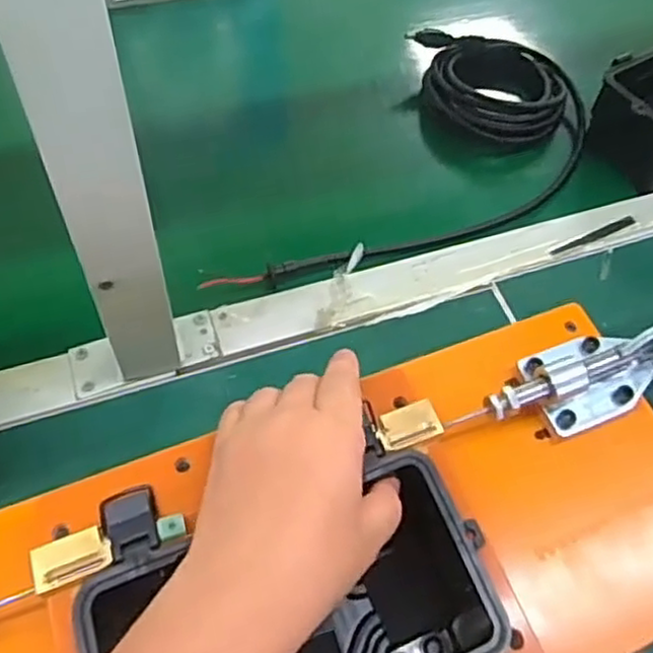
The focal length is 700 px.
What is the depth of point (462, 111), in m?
0.602
